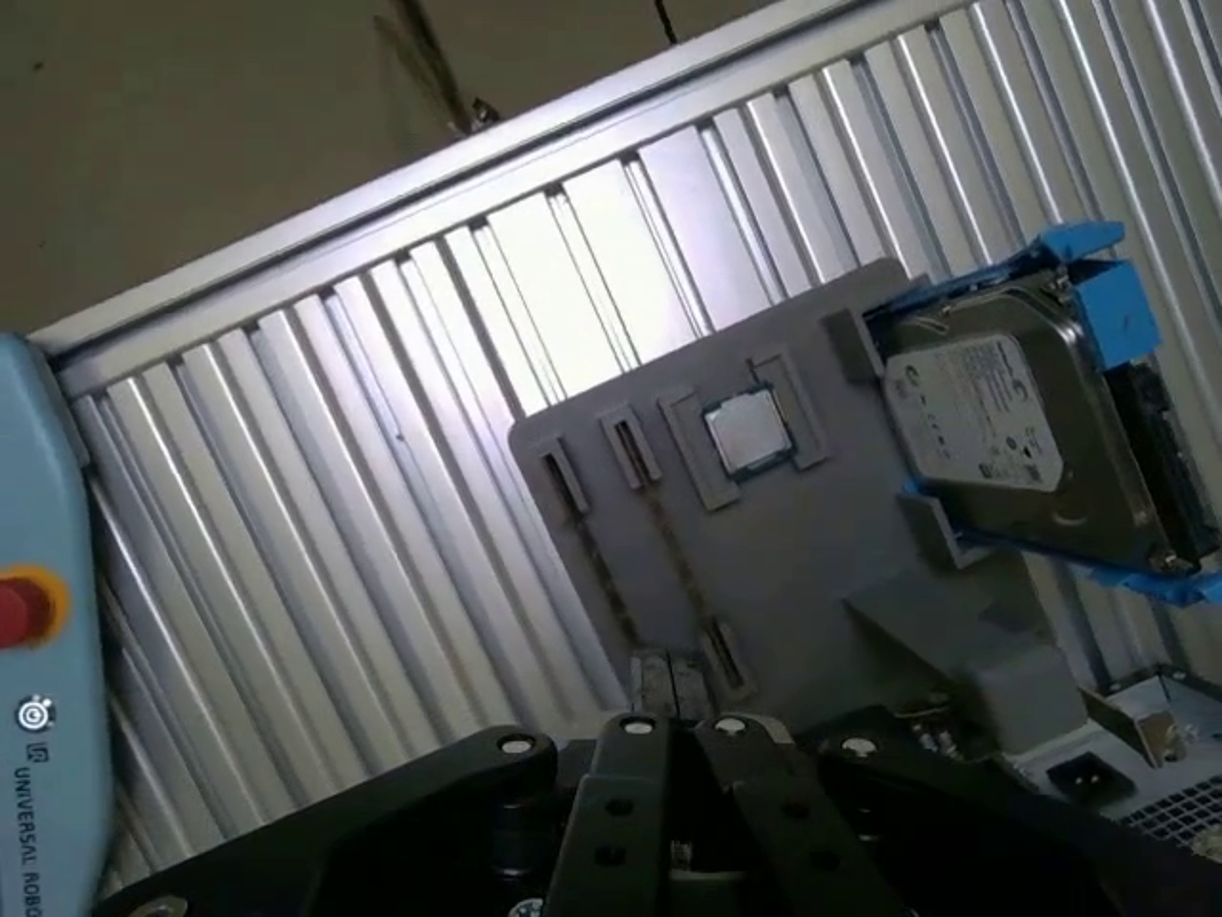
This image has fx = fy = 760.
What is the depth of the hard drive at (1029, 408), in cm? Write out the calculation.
True size ≈ 10.1 cm
Opposite edges: (981, 281), (1086, 558)
Apparent size = √((1086 − 981)² + (558 − 281)²) = 296 px
Distance from the camera = focal length × true size ÷ apparent size = 760 × 10.1 ÷ 296 = 25.9 cm
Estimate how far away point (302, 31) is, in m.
1.084
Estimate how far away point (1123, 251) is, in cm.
36.7
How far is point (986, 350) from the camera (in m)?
0.259
